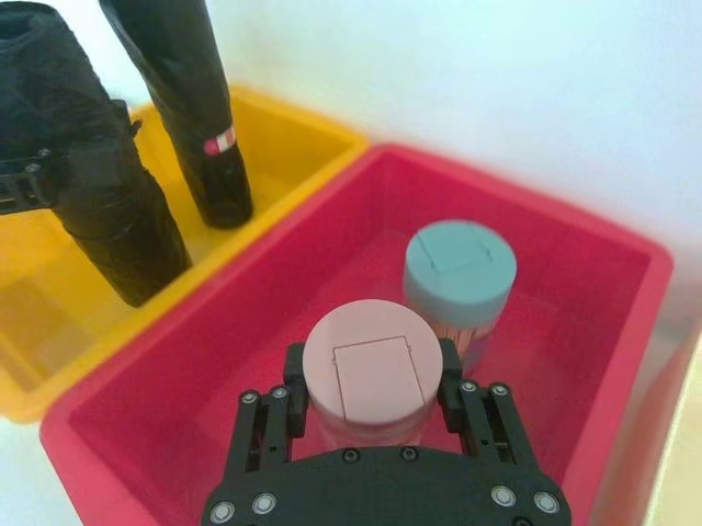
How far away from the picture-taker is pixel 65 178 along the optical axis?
0.180m

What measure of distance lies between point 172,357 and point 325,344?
92 millimetres

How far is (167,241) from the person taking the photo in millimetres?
243

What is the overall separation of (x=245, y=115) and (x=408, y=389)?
0.275 meters

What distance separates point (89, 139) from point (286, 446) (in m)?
0.149

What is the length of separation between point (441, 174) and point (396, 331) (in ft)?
0.458

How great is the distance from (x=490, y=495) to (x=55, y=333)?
11.04 inches

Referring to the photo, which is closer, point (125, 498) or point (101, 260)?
point (125, 498)

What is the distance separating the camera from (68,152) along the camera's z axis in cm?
17.5

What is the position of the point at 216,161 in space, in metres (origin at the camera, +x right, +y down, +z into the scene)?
(-0.091, -0.068, 0.286)

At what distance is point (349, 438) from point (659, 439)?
4.44 inches

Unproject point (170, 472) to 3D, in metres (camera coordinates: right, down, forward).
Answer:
(-0.089, 0.103, 0.209)

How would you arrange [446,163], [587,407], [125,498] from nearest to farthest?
1. [125,498]
2. [587,407]
3. [446,163]

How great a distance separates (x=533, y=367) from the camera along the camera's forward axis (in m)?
0.239

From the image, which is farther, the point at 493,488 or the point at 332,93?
the point at 332,93

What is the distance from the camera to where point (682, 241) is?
21.8 cm

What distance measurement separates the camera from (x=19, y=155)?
0.539 ft

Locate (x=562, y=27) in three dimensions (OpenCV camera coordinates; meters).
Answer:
(0.095, -0.107, 0.194)

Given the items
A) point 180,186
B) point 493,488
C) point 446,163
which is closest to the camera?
point 493,488

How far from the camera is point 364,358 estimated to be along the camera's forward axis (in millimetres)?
141

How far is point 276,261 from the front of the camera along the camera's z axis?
0.232 meters

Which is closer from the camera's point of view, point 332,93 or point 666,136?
point 666,136

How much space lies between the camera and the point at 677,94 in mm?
183
